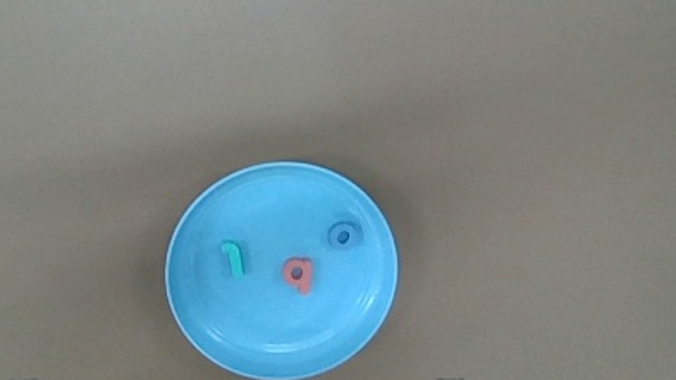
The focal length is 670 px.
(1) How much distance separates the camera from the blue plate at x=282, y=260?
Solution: Around 58.6 centimeters.
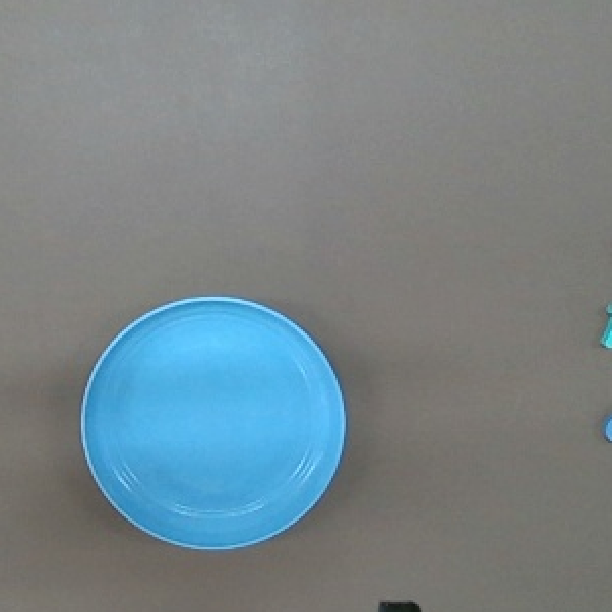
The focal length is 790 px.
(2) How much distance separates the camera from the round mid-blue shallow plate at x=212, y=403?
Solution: Around 60.9 centimeters.
